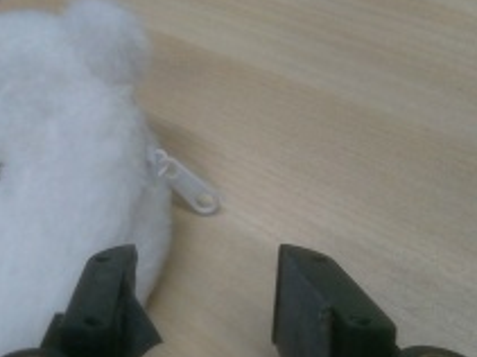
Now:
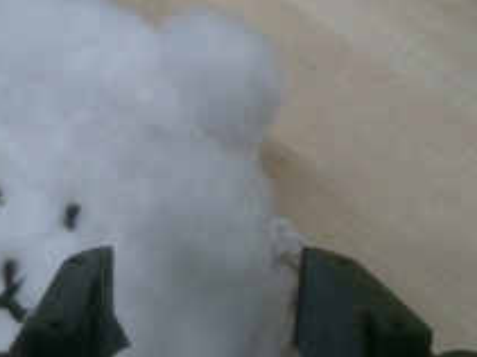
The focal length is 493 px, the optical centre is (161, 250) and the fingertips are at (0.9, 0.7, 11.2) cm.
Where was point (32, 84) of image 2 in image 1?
out of view
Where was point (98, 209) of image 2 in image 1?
[19, 155]
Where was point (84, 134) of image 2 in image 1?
[9, 98]
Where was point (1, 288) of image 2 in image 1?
out of view
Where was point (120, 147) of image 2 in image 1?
[35, 100]
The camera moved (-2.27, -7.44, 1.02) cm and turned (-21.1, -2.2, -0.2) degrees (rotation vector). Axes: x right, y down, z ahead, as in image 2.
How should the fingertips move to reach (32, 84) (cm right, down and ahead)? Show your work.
In image 1: out of view, so can't triangulate
Estimated depth ≈ 13.6 cm
Right of the camera = (x - centre x) × depth / focal length = (32 - 161) × 13.6 / 493 = -3.6 cm
Down from the camera = (y - centre y) × depth / focal length = (84 - 250) × 13.6 / 493 = -4.6 cm
From the fingertips = (right, down, depth) - fingertips = (-3.6, -4.6, 13.6) - (0.9, 0.7, 11.2) = (-4.5, -5.3, 2.4) cm
Would the fingertips close on that exact spot? no
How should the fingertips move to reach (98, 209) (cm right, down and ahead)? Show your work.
In image 1: (19, 155)
Lens distortion: small
With the camera's turn undone = (19, 155) rotated by (21.1, 2.2, 0.2) degrees = (20, -56)
Shift in y = -56 - 209 = -265 px
Pixels from centre = -56 - 250 = -306 px
Depth = (focal length × move down - pixels from centre × move ahead) / shift = (493 × (-7.44) - (-306) × 1.02) / (-265) = (-3667.92 - (-312.12)) / (-265) = -3355.8 / (-265) = 12.7 cm
Right of the camera = (x - centre x) × depth / focal length = (98 - 161) × 12.7 / 493 = -1.6 cm
Down from the camera = (y - centre y) × depth / focal length = (209 - 250) × 12.7 / 493 = -1.1 cm
From the fingertips = (right, down, depth) - fingertips = (-1.6, -1.1, 12.7) - (0.9, 0.7, 11.2) = (-2.5, -1.8, 1.5) cm
Would the fingertips close on that exact spot? no
